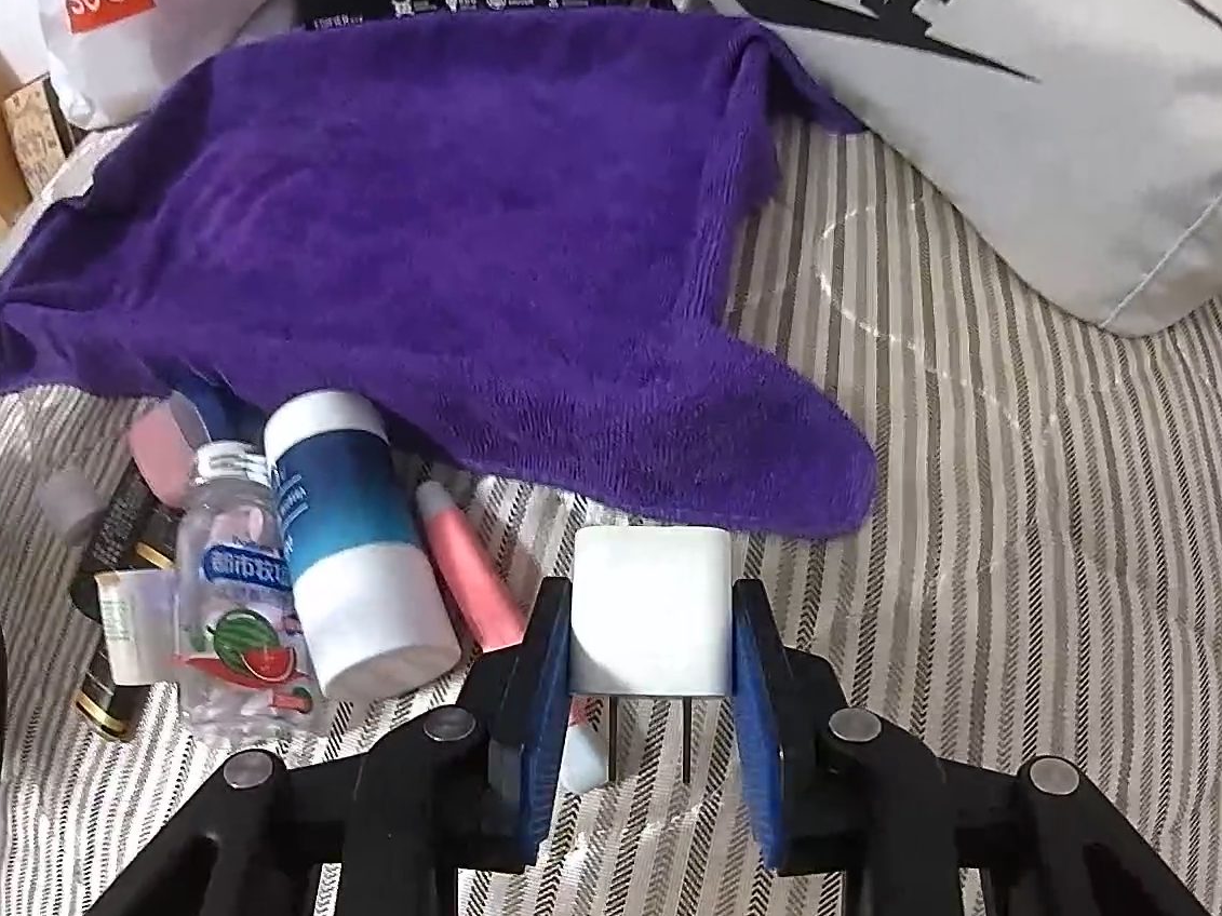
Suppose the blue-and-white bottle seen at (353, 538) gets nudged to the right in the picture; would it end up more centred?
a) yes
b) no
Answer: a
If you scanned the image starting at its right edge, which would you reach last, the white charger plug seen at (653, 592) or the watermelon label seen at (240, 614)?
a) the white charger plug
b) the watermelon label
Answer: b
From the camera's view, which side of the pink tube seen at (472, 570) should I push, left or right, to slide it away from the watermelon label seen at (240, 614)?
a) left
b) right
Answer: a
